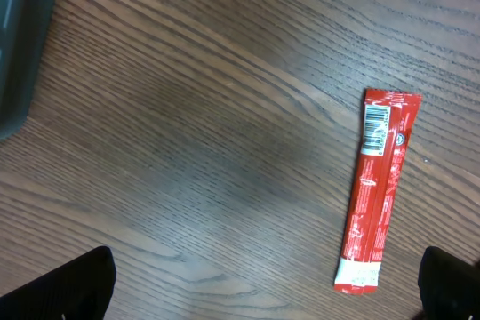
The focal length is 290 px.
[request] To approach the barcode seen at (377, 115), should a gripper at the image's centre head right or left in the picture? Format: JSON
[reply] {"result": "right"}
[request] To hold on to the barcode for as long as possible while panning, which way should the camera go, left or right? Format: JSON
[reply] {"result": "right"}
